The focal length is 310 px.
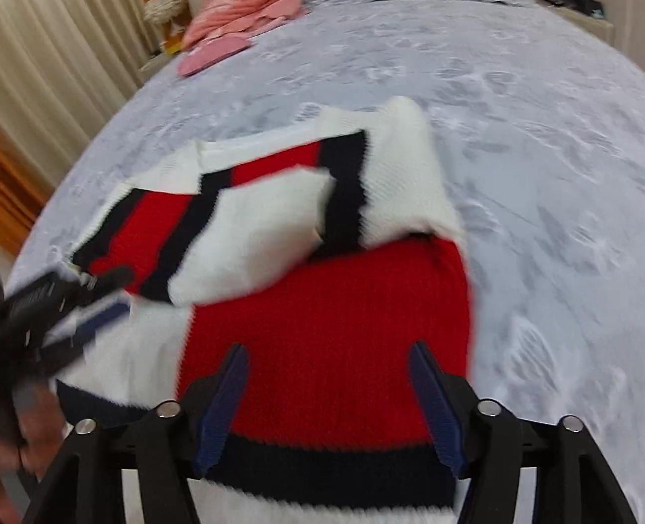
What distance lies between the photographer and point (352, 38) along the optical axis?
57.4 centimetres

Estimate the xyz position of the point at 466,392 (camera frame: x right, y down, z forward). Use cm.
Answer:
(4.5, 4.0, 8.2)

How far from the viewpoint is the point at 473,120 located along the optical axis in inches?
12.20

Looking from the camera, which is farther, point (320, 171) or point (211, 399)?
point (320, 171)

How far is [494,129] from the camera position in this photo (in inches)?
11.59

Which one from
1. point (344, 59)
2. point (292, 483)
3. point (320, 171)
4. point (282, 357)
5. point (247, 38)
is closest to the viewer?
point (292, 483)

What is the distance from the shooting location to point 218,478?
0.568ft

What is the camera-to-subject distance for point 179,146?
0.461 m

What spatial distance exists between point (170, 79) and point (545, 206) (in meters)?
1.080

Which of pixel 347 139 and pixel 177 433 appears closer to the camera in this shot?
pixel 177 433

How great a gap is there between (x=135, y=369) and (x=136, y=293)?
0.269 ft

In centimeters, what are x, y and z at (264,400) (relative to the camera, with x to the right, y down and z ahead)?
(-4.0, 9.6, 19.8)

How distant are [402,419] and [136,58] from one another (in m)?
2.305

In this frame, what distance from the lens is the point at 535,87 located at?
1.088 feet

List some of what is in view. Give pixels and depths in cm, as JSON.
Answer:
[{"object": "bed", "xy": [574, 186], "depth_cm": 22.6}]

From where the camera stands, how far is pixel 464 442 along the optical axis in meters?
0.065

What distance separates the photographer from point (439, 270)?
0.698 ft

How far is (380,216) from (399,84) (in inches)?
11.33
